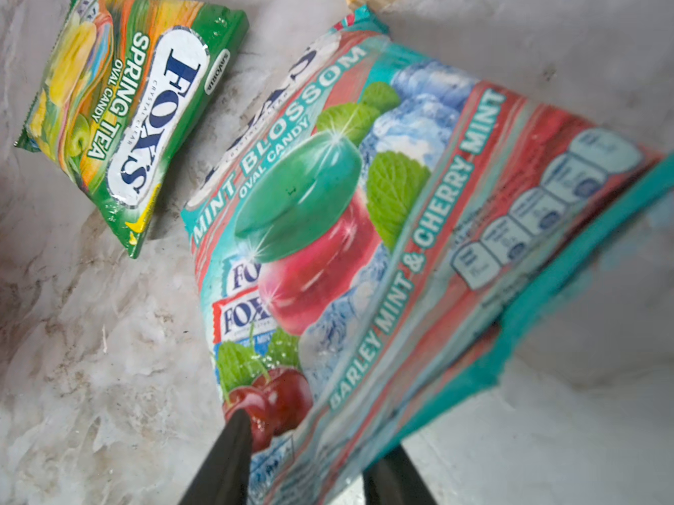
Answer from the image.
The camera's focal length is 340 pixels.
<question>Horizontally speaking, is the teal packet @ [353, 226] between the green packet @ [128, 104] and the left edge of the image?</question>
<answer>no</answer>
<question>Were the teal packet @ [353, 226] swapped with the green packet @ [128, 104], would the teal packet @ [353, 226] move toward the right side of the frame?</question>
<answer>no</answer>
